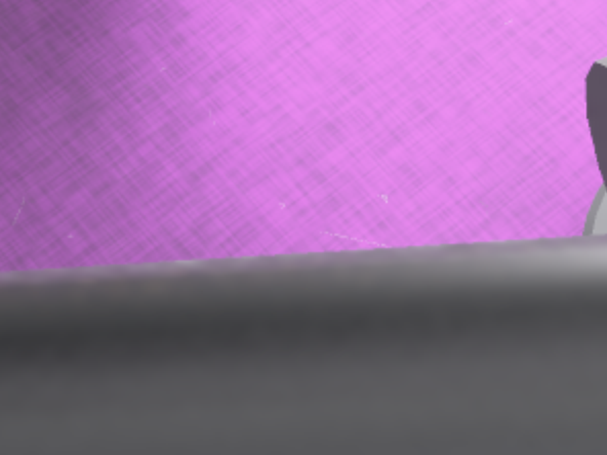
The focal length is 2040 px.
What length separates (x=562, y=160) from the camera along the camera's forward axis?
87.8 centimetres

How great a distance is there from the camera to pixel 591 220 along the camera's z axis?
2.719ft

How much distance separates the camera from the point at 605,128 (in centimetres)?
73.4

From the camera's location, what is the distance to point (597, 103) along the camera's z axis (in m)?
0.733

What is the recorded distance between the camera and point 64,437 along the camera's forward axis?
246 millimetres

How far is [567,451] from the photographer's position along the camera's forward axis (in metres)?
0.225

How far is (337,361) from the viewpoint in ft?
0.772

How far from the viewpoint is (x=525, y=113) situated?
2.916ft
